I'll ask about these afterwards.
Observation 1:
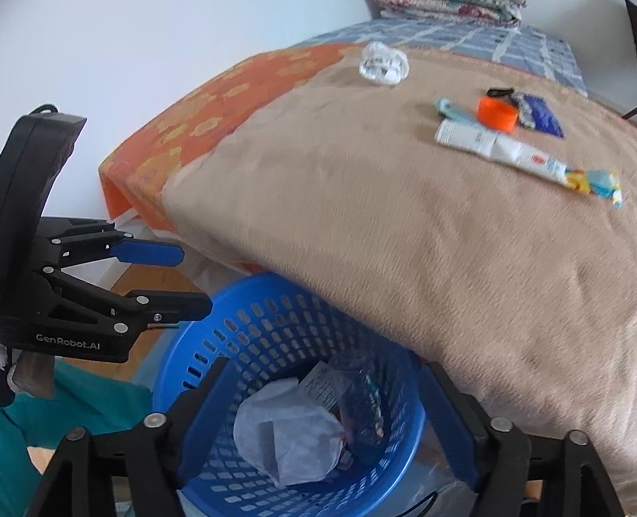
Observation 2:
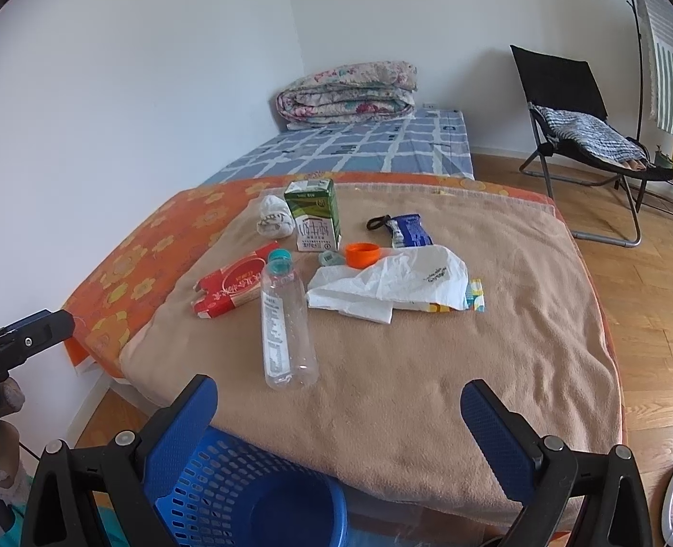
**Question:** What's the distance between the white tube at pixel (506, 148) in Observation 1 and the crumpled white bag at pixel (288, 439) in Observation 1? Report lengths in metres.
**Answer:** 0.423

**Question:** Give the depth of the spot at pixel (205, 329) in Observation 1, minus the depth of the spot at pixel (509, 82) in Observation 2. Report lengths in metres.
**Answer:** -0.970

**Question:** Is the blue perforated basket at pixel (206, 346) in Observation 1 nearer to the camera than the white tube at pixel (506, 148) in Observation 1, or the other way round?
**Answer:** white tube

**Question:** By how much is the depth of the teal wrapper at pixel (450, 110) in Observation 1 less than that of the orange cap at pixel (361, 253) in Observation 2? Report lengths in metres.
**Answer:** 0.089

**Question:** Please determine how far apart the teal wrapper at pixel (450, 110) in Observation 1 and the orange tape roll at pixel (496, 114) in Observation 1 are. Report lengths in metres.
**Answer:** 0.057

